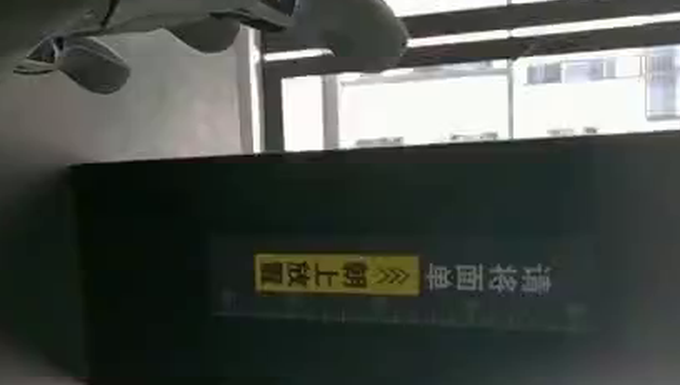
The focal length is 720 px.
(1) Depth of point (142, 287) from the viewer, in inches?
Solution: Roughly 16.9 in.
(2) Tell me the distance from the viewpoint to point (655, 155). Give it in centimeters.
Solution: About 35.7 cm from the camera.
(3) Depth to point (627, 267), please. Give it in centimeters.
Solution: Roughly 36.4 cm.
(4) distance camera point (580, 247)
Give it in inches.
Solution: I'd estimate 14.5 in.
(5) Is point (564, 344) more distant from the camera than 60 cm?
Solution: no
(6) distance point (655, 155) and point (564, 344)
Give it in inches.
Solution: ~3.9 in
